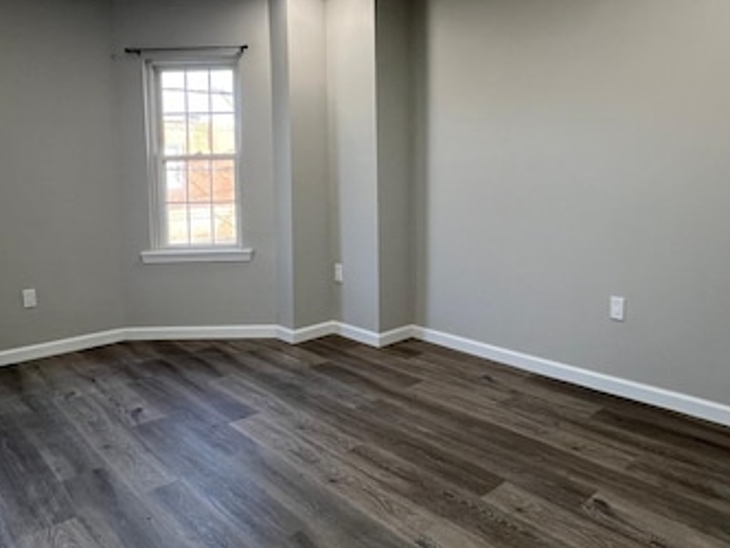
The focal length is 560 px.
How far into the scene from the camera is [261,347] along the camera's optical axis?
4.12m

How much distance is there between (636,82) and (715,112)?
0.41m

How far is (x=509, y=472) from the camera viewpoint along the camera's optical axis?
2.42 m

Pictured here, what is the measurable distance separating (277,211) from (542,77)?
208 cm

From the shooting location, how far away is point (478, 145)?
3.52 meters

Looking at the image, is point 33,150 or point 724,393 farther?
point 33,150

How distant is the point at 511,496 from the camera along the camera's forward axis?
2.25 m

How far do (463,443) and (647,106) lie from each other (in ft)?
6.18

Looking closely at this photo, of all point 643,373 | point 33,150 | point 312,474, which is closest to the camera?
point 312,474

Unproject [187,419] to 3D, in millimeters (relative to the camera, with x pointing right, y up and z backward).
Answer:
(-884, -704, -3013)

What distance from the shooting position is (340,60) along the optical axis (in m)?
3.88

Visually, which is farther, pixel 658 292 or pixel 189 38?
pixel 189 38

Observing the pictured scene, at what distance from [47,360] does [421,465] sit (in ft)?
9.21

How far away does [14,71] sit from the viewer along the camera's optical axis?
12.0 feet

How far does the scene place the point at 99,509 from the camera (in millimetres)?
2275

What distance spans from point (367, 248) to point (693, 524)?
2482 mm

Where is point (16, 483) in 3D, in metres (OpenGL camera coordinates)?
(-1.40, -0.82, -2.48)

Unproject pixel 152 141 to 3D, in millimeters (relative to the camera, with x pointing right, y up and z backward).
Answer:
(-1559, 1008, -4144)

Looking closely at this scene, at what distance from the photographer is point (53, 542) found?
2096mm

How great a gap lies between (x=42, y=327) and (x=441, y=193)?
2.89m

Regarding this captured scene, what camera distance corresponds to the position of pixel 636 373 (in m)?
3.01

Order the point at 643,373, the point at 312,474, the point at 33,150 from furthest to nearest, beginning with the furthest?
the point at 33,150 → the point at 643,373 → the point at 312,474

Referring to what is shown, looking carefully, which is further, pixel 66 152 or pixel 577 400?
pixel 66 152
